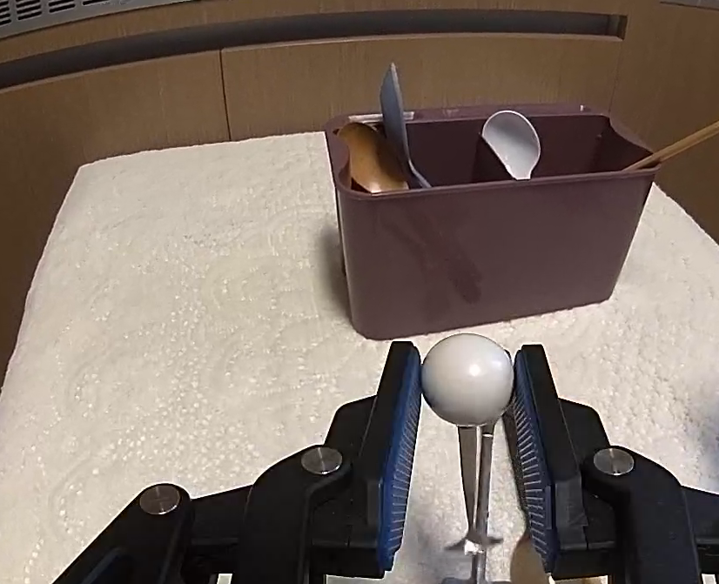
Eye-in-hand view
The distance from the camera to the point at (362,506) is 0.07 metres.
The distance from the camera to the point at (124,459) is 0.26 metres.
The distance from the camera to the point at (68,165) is 0.51 metres.
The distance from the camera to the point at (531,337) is 0.32 metres.
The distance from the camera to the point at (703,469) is 0.23 metres.
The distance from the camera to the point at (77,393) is 0.29 metres.
